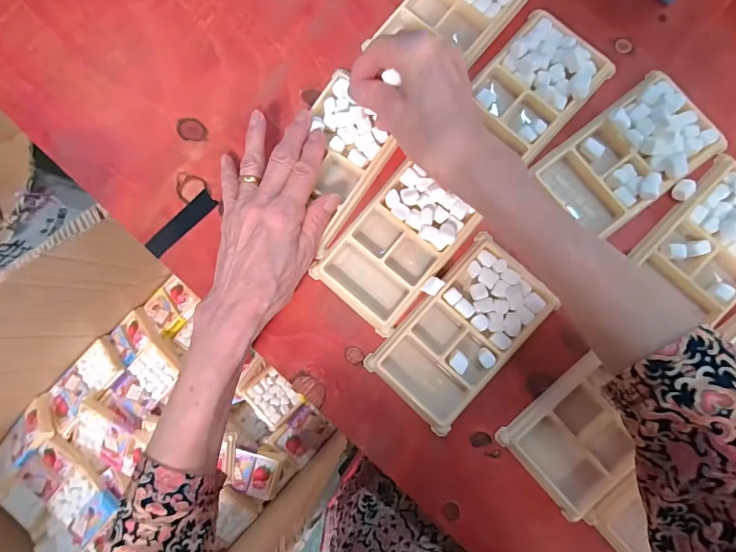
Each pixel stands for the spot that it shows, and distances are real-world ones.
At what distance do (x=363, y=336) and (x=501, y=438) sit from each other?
0.416 feet

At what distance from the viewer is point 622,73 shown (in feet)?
1.09

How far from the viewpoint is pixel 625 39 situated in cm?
33.2

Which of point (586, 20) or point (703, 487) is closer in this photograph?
point (703, 487)

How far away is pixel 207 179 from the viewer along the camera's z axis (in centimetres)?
34.3

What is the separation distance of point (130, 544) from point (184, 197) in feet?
0.82

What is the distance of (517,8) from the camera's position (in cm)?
33.7

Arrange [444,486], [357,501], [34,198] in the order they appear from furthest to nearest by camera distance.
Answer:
[34,198]
[357,501]
[444,486]

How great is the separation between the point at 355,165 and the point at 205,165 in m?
0.13

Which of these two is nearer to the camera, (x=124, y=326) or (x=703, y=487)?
(x=703, y=487)

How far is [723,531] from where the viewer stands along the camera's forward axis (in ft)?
0.65

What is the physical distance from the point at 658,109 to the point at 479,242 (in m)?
0.16

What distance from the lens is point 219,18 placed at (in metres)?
0.36

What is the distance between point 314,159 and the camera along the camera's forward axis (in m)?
0.31

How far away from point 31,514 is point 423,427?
0.66m

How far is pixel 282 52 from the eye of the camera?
1.152 ft

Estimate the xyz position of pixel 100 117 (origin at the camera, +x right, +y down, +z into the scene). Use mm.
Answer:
(-229, -136, 354)

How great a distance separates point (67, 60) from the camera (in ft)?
1.20

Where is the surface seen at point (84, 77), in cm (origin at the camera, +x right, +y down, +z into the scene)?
(-24.9, -17.4, 36.2)

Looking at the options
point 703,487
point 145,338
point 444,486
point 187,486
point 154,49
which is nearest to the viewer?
point 703,487

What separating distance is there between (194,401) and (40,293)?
0.33 meters

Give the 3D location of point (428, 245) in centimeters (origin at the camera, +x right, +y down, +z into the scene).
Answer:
(4.6, -2.3, 31.7)

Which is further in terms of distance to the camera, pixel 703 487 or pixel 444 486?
pixel 444 486
